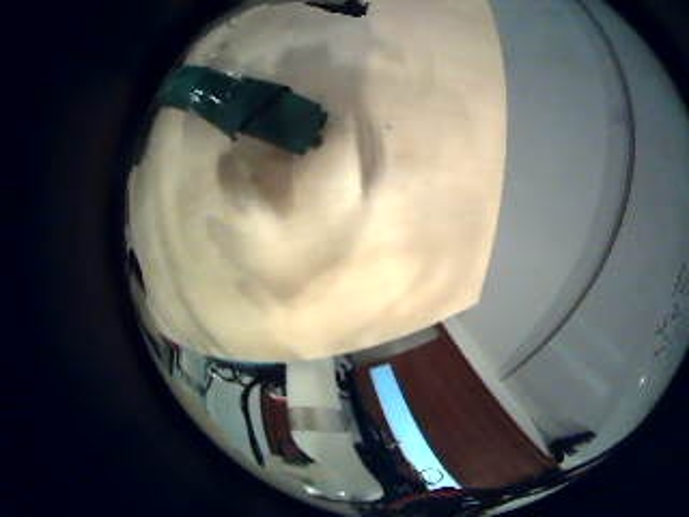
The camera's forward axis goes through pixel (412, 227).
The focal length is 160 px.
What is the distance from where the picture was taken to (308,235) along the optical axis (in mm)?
132

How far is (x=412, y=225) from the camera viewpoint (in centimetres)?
17.3

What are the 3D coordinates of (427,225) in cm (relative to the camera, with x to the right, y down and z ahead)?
(1.4, -0.3, 18.1)

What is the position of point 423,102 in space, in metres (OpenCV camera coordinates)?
(0.008, -0.116, 0.126)

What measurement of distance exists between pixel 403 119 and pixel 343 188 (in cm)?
8.1

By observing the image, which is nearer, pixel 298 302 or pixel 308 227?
pixel 308 227

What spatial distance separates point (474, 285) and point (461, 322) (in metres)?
1.319

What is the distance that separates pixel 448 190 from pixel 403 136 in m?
0.075

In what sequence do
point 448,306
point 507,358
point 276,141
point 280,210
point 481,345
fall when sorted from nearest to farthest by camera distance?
point 276,141 → point 280,210 → point 448,306 → point 507,358 → point 481,345

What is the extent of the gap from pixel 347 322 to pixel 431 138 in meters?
0.242

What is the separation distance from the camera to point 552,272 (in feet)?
1.796

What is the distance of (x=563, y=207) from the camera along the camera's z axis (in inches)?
17.87

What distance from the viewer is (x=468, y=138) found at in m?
0.159

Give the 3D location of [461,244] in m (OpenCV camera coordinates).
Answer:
(0.065, 0.023, 0.217)

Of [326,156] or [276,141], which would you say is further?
[326,156]

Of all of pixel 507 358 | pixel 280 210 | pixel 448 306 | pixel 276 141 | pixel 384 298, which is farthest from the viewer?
pixel 507 358

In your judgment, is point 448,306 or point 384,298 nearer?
point 384,298

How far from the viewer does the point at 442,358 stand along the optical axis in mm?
1256

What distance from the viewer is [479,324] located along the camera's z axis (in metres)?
1.035

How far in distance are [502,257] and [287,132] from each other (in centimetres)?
93.4

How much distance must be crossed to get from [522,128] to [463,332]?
159.2 centimetres

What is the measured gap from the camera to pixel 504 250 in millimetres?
777

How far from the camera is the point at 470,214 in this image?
0.663ft
